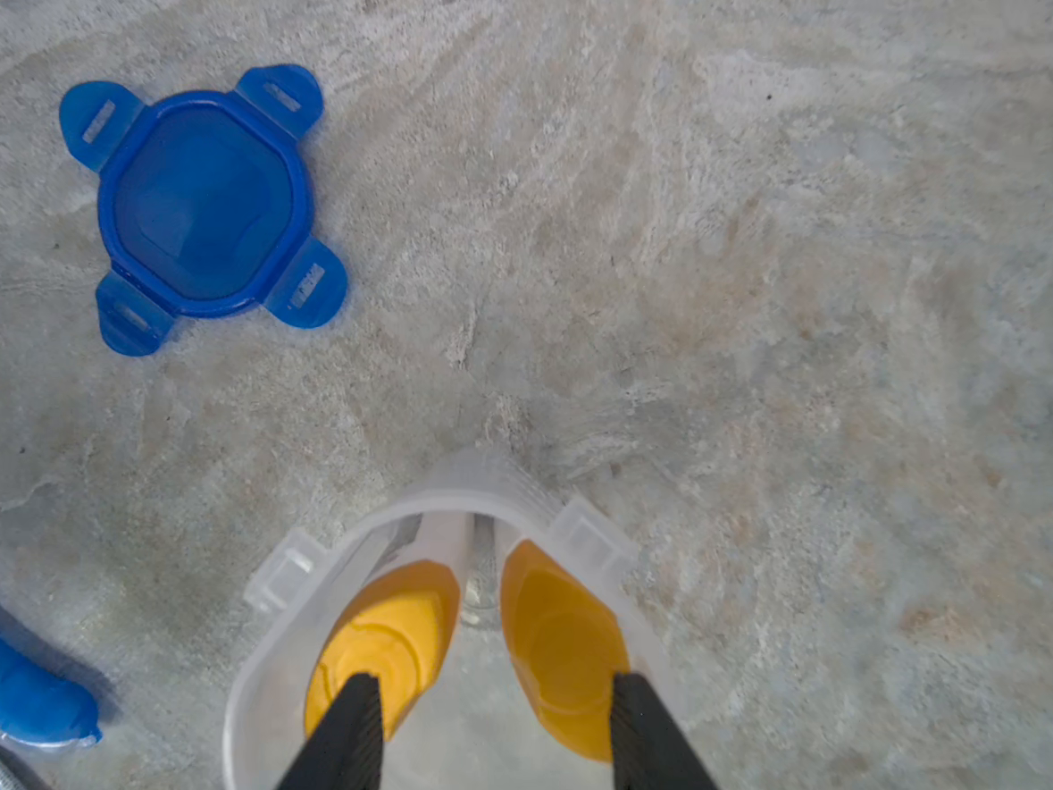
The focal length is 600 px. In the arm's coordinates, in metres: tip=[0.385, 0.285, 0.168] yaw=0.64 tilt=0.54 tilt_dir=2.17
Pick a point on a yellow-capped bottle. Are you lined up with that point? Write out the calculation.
Yellow-capped bottle: at (393, 628)
Going straight down, the gripper lands at: (507, 631)
Error right in the picture ≈ -0.023 m
Error up in the picture ≈ 0.001 m
Picture right, in the arm's axes = (cos(yaw), sin(yaw)) = (cos(0.64), sin(0.64)) = (0.802, 0.597)
Picture up, in the arm's axes = (-sin(yaw), cos(yaw)) = (-0.597, 0.802)
Move = error right × picture right + error up × picture up = -0.023 × (0.802, 0.597) + 0.001 × (-0.597, 0.802) = (-0.019, -0.013) m
Target = tip + move = (0.385, 0.285) + (-0.019, -0.013) = (0.366, 0.272) m
Distance to move = √((-0.019)² + (-0.013)²) = 0.023 m
Lined up (within 0.02 m)? 0.023 ≥ 0.02, so no
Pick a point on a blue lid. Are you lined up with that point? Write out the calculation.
Blue lid: at (214, 248)
Going straight down, the gripper lands at: (507, 631)
Error right in the picture ≈ -0.117 m
Error up in the picture ≈ 0.104 m
Picture right, in the arm's axes = (cos(yaw), sin(yaw)) = (cos(0.64), sin(0.64)) = (0.802, 0.597)
Picture up, in the arm's axes = (-sin(yaw), cos(yaw)) = (-0.597, 0.802)
Move = error right × picture right + error up × picture up = -0.117 × (0.802, 0.597) + 0.104 × (-0.597, 0.802) = (-0.156, 0.014) m
Target = tip + move = (0.385, 0.285) + (-0.156, 0.014) = (0.229, 0.299) m
Distance to move = √((-0.156)² + 0.014²) = 0.157 m
Lined up (within 0.02 m)? 0.157 ≥ 0.02, so no
